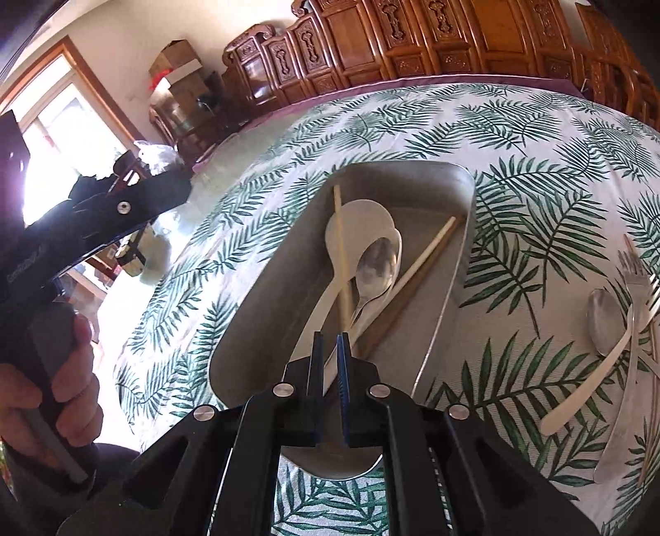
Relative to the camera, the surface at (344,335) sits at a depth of 118 millimetres.
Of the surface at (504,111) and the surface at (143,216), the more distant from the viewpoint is the surface at (504,111).
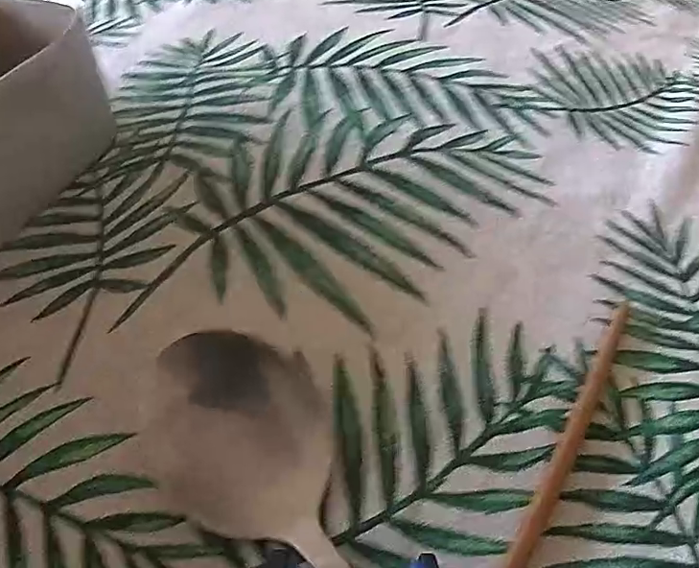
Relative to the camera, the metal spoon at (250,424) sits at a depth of 137 millimetres.
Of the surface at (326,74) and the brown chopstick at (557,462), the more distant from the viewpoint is the surface at (326,74).
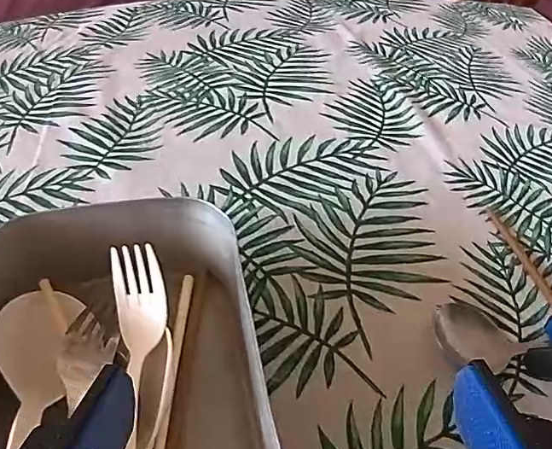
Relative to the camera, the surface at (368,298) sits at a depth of 277 millimetres.
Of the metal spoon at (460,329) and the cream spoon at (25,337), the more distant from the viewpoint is the metal spoon.
